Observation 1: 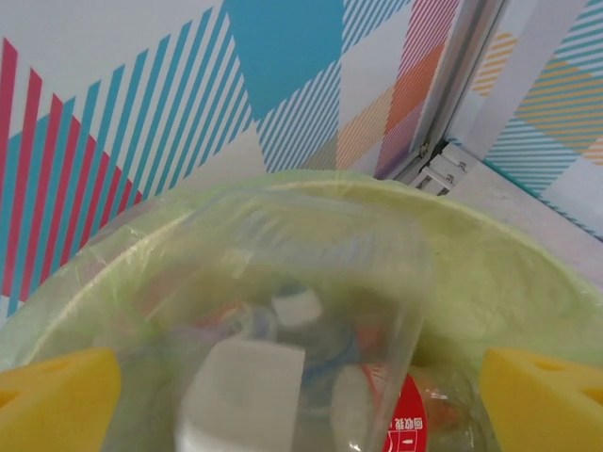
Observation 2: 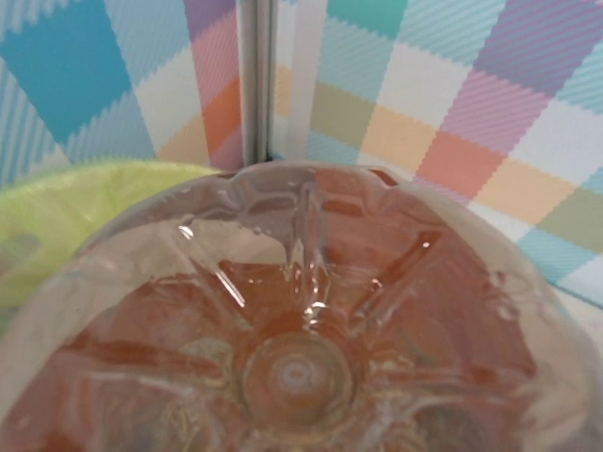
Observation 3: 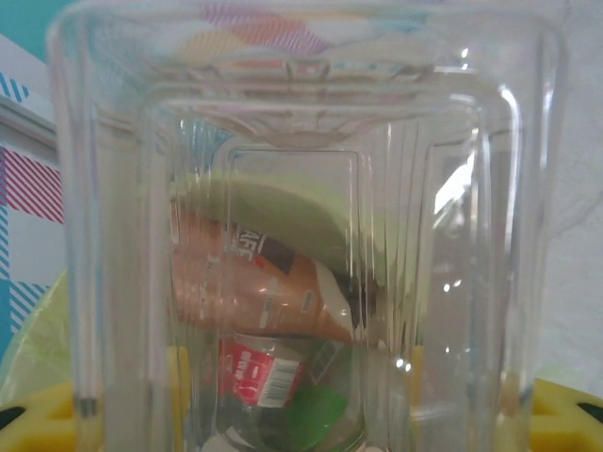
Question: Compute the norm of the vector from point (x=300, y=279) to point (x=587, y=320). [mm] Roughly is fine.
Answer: 305 mm.

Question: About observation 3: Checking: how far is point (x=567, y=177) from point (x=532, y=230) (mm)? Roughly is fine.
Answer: 66 mm.

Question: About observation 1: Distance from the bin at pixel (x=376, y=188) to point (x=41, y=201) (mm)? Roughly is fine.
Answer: 156 mm.

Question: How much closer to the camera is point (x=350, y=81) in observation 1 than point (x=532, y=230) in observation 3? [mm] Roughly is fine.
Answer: 80 mm.

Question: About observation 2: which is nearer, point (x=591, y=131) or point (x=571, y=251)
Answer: Point (x=591, y=131).

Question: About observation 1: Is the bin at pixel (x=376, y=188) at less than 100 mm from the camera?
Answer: No.

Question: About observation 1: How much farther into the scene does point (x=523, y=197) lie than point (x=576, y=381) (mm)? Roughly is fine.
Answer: 418 mm.

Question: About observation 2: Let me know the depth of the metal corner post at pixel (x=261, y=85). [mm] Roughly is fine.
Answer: 528 mm.

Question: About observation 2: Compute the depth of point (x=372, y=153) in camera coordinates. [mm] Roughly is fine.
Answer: 547 mm.

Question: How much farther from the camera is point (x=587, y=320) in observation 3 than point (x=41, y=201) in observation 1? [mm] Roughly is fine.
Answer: 173 mm.

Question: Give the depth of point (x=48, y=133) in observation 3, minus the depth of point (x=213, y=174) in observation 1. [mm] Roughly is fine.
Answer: 197 mm.

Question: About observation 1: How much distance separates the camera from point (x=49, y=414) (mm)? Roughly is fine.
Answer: 69 mm.

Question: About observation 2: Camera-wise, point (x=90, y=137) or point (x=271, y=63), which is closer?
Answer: Point (x=90, y=137).

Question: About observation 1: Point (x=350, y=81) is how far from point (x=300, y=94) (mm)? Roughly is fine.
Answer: 63 mm.

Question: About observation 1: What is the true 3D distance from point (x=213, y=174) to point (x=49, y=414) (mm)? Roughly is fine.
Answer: 199 mm.

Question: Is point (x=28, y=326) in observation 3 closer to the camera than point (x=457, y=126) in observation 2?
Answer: Yes.

